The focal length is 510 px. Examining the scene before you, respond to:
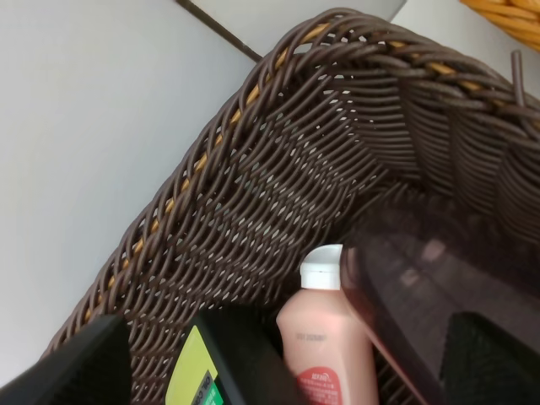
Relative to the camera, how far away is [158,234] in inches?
8.40

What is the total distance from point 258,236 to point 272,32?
0.102 metres

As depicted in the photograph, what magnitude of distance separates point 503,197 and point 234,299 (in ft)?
0.445

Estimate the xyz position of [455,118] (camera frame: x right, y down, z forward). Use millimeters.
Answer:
(61, -30, 176)

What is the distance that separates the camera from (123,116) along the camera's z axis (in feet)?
0.838

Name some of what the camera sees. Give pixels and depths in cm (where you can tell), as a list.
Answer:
- small pink bottle (325, 346): 22.2 cm
- translucent brownish-pink cup (422, 288)

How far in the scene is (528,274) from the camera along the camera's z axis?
0.679ft

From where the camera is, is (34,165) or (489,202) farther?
(34,165)

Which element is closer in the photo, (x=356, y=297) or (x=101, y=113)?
(x=356, y=297)

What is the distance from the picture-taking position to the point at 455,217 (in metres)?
0.225

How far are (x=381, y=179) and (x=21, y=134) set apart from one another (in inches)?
6.78

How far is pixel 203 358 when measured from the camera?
0.231 meters

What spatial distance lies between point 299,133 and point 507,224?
9.0cm

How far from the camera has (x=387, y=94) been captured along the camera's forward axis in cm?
19.6

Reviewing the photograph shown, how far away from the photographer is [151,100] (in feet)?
0.843

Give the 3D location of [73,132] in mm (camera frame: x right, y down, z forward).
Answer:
(-98, -36, 251)

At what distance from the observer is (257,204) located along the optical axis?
0.231 meters
